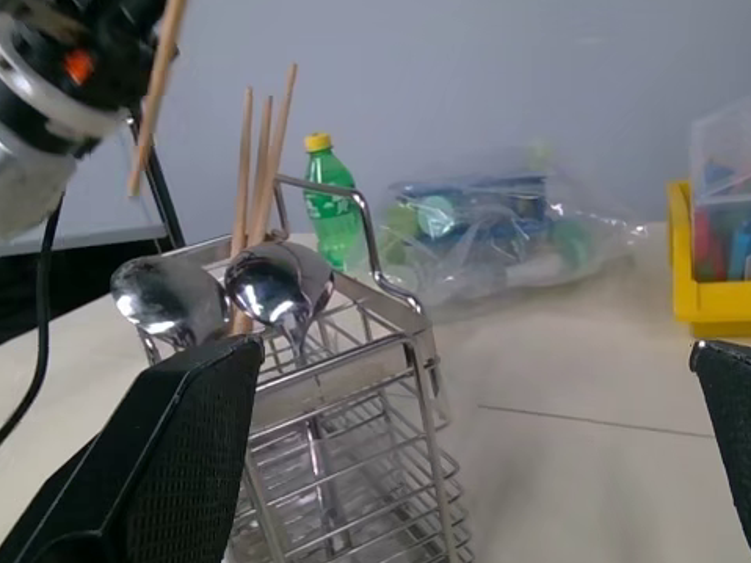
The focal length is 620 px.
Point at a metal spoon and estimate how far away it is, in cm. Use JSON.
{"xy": [173, 298], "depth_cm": 22.8}
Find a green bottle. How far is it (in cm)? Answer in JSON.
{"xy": [344, 236], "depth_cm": 69.4}
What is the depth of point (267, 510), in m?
0.177
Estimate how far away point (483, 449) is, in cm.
36.7
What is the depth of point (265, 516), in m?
0.177
